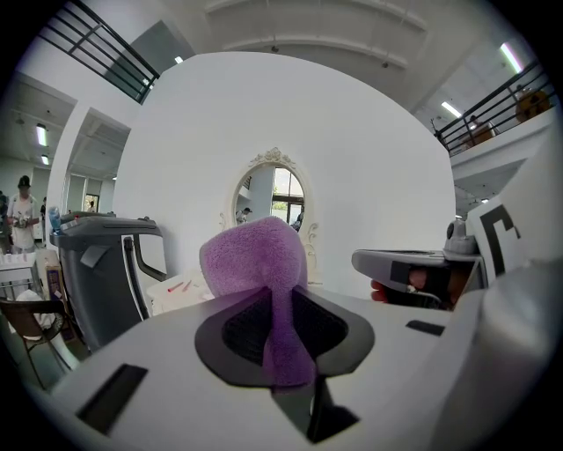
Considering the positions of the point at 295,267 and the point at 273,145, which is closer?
the point at 295,267

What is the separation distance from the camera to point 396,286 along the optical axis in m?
0.093

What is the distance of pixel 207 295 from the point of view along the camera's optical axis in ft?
1.659

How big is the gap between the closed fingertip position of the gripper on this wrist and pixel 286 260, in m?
0.029

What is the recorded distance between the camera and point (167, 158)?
876 millimetres

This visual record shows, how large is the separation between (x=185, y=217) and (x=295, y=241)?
3.408 feet

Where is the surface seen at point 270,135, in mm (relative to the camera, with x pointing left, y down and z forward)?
(66, -589, 776)

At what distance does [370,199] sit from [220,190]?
3.172 feet

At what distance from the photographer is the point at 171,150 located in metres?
0.871

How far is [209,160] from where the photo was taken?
0.824m

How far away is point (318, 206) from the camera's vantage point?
756 mm

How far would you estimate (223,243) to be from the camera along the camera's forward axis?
10.0cm

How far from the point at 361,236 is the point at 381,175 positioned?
42.6 centimetres

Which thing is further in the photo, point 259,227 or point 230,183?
point 230,183

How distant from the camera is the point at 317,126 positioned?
0.747 m

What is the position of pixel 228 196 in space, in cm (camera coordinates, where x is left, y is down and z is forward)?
(33.1, -17.6, 80.0)

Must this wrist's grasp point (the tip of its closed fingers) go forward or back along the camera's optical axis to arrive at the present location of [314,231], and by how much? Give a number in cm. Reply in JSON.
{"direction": "forward", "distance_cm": 65.0}

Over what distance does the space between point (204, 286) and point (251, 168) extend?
722 mm

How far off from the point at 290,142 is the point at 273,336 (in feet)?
3.007

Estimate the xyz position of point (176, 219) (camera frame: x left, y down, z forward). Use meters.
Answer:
(0.801, -0.037, 0.868)

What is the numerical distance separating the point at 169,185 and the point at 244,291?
1.232m

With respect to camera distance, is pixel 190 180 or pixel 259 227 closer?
pixel 259 227

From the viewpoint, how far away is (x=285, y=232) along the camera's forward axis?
0.103 meters

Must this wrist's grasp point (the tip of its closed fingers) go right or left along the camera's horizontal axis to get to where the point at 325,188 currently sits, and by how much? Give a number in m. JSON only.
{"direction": "right", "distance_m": 0.256}

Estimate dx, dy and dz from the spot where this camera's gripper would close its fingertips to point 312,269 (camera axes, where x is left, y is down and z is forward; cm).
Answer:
(-18.6, 21.5, 65.3)
